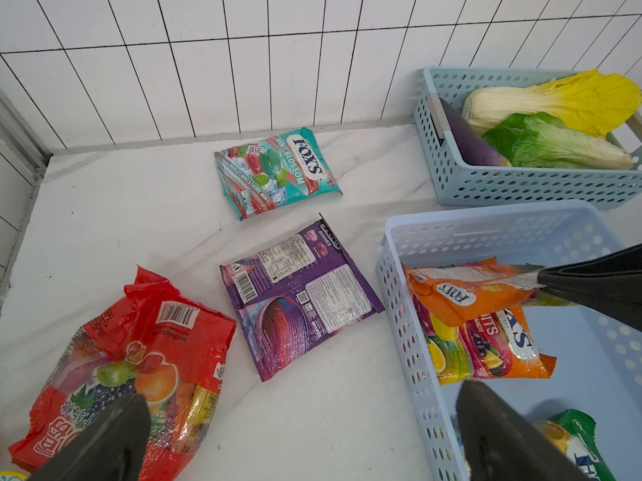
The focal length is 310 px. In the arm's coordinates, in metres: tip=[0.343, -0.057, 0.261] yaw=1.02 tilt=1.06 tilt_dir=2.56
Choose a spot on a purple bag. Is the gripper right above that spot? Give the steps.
Purple bag: pixel (298, 289)
Going straight down, the gripper lands at: (273, 436)
Error right in the image: about 0.027 m
Error up in the image: about 0.133 m
Image right, in the arm's axes = (cos(yaw), sin(yaw)) = (cos(1.02), sin(1.02)) = (0.523, 0.852)
Image up, in the arm's axes = (-sin(yaw), cos(yaw)) = (-0.852, 0.523)
Move = error right * image right + error up * image up = 0.027 * (0.523, 0.852) + 0.133 * (-0.852, 0.523) = (-0.099, 0.093) m
New position = tip + move = (0.343, -0.057) + (-0.099, 0.093) = (0.244, 0.036) m
Distance to move = sqrt((-0.099)^2 + 0.093^2) = 0.136 m
Lined up (within 0.02 m)? 0.136 >= 0.02, so no
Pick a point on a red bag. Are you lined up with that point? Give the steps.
Red bag: pixel (152, 348)
Going straight down, the gripper lands at: (273, 436)
Error right in the image: about -0.115 m
Error up in the image: about 0.064 m
Image right, in the arm's axes = (cos(yaw), sin(yaw)) = (cos(1.02), sin(1.02)) = (0.523, 0.852)
Image up, in the arm's axes = (-sin(yaw), cos(yaw)) = (-0.852, 0.523)
Move = error right * image right + error up * image up = -0.115 * (0.523, 0.852) + 0.064 * (-0.852, 0.523) = (-0.115, -0.065) m
New position = tip + move = (0.343, -0.057) + (-0.115, -0.065) = (0.228, -0.122) m
Distance to move = sqrt((-0.115)^2 + (-0.065)^2) = 0.132 m
Lined up (within 0.02 m)? 0.132 >= 0.02, so no
